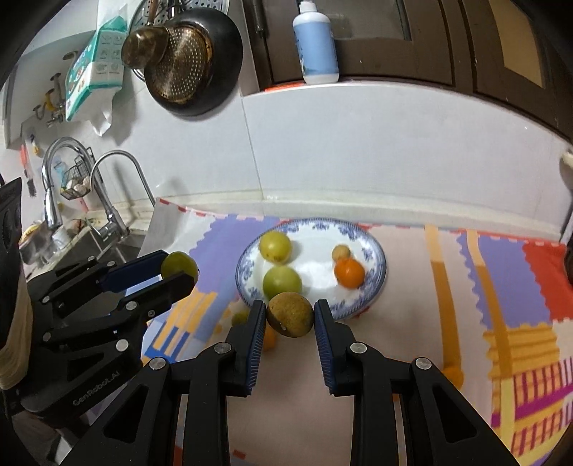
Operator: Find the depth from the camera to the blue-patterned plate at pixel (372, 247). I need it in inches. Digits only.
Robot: 12.5
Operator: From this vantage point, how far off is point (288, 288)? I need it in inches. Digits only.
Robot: 10.1
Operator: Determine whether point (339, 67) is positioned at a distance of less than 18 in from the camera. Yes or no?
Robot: yes
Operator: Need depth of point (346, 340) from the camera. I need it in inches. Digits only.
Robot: 3.2
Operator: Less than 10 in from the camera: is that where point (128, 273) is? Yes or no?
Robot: yes
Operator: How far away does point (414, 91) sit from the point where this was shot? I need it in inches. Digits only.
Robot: 8.6
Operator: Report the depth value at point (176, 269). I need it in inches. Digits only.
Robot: 5.5
